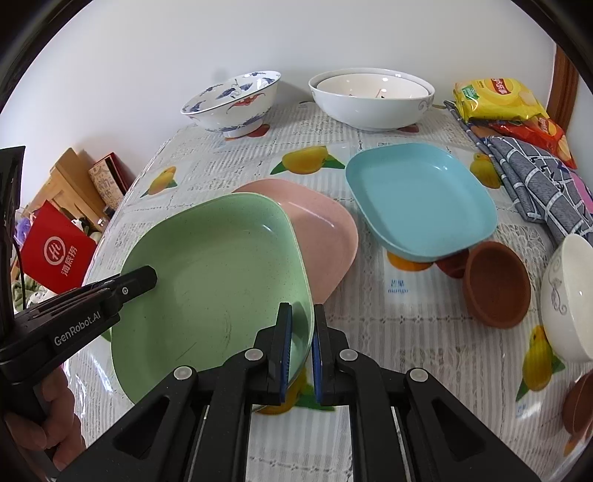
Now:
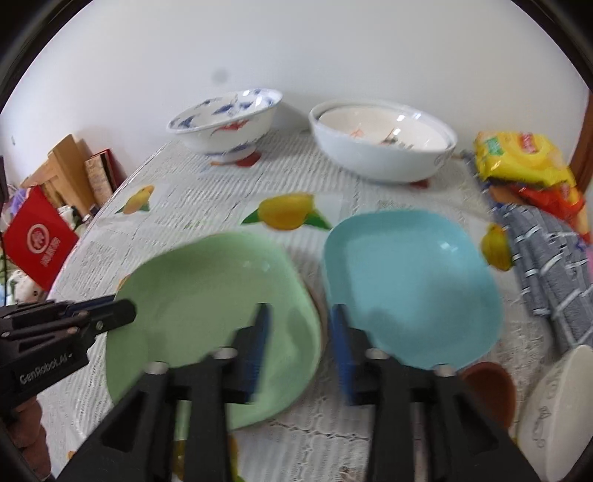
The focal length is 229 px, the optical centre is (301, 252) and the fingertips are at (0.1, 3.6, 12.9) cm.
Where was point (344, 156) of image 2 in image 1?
[343, 112]
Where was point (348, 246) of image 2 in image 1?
[362, 175]
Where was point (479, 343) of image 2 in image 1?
[481, 231]
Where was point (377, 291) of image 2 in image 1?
[393, 207]
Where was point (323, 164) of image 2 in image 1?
[326, 124]
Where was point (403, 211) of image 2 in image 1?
[398, 144]
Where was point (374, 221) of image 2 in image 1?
[377, 154]
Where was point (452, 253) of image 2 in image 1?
[445, 172]
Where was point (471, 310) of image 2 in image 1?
[470, 210]
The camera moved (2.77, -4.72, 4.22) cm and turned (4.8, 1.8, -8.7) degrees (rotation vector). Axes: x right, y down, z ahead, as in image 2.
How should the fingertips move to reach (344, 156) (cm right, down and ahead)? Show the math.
Match in image 1: (343, 112)
Lens distortion: too large to triangulate
Estimated depth: about 23.3 cm
Right of the camera: about 4.7 cm
Down from the camera: about -10.6 cm
From the fingertips = (right, down, depth) - fingertips = (4.7, -10.6, 23.3) - (0.1, 3.6, 12.9) = (4.6, -14.2, 10.4) cm
Would the fingertips close on that exact spot? no
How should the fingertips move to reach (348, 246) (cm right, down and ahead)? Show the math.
Match in image 1: (362, 175)
Lens distortion: too large to triangulate
Estimated depth: about 18.8 cm
Right of the camera = (x - centre x) * depth / focal length = (348 - 301) * 18.8 / 229 = 3.9 cm
Down from the camera = (y - centre y) * depth / focal length = (246 - 252) * 18.8 / 229 = -0.5 cm
From the fingertips = (right, down, depth) - fingertips = (3.9, -0.5, 18.8) - (0.1, 3.6, 12.9) = (3.8, -4.1, 5.9) cm
Would the fingertips close on that exact spot? no
